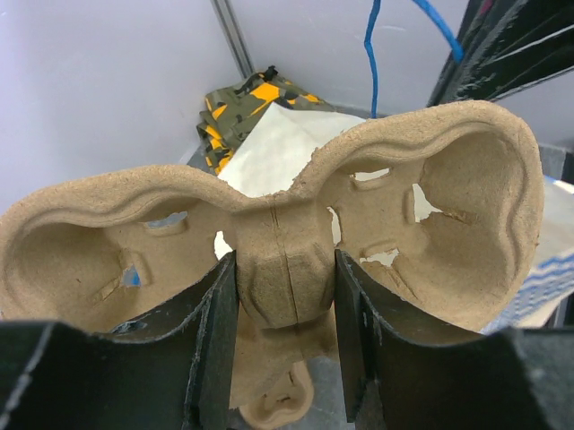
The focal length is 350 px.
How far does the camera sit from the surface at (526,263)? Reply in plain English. The range from the camera to the surface at (526,263) is 14.7 cm.
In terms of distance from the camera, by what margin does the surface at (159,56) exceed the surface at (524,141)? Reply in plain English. Compared with the surface at (524,141), the surface at (159,56) is farther from the lens by 53.8 cm.
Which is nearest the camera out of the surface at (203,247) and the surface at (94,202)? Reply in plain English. Between the surface at (203,247) and the surface at (94,202), the one that comes first in depth is the surface at (94,202).
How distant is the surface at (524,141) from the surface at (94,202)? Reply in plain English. The segment joining the surface at (94,202) and the surface at (524,141) has a length of 15.1 cm.
